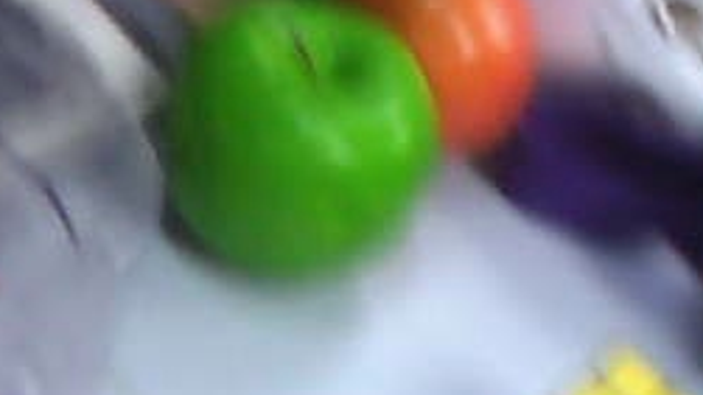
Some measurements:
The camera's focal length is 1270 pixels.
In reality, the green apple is 2.9in wide.
